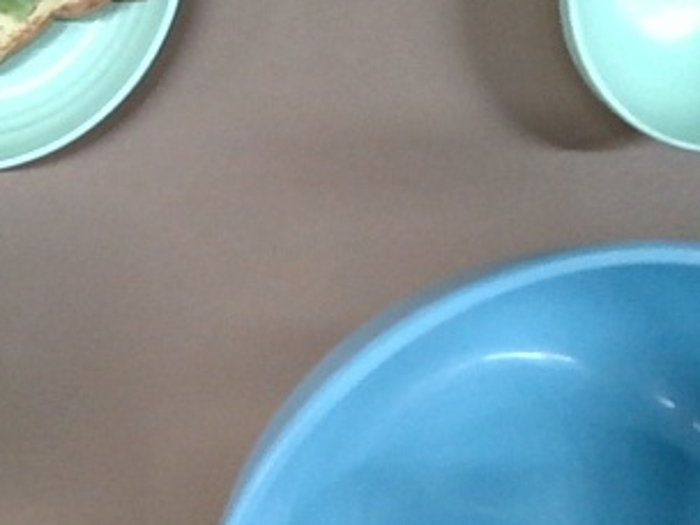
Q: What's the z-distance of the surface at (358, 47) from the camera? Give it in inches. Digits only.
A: 15.8
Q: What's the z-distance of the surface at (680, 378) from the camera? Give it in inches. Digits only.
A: 7.3
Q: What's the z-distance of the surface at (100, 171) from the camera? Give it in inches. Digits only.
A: 15.6
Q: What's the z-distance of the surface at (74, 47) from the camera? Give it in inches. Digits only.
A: 14.9
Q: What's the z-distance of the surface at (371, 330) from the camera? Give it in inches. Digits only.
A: 5.7
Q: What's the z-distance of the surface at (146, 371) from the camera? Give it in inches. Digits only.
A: 16.3
